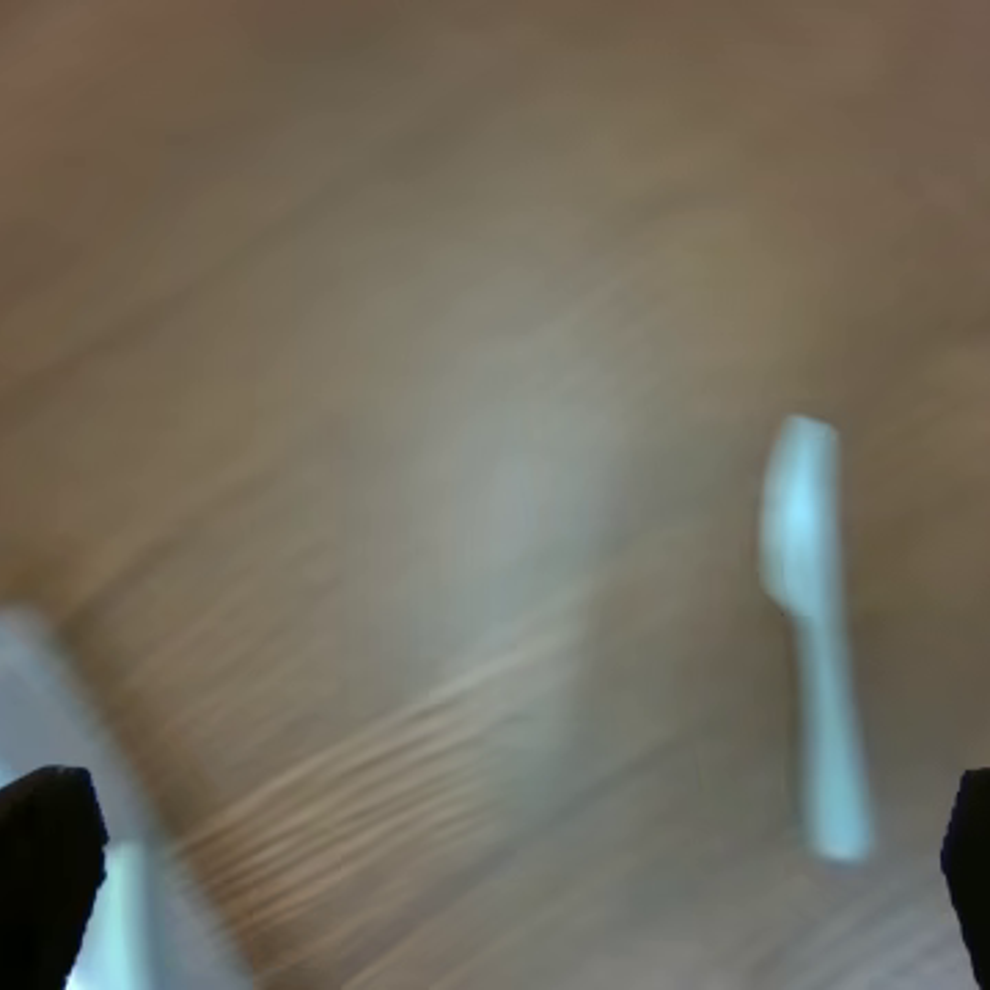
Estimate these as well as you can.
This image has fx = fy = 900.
Along the approach vector, what's the offset from the TCP to the white plastic utensil seen at (801, 490)? 25.6 centimetres
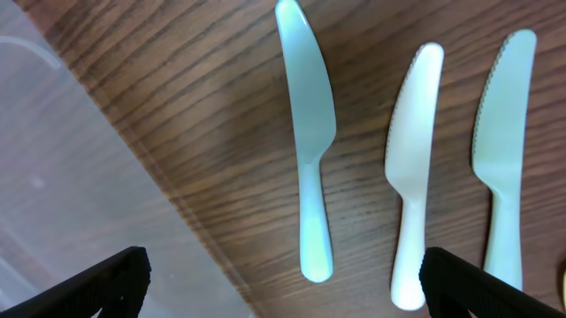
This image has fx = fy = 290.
Along the approach vector, what's the offset from the TCP to the white knife seen at (498, 144)? 6.7 centimetres
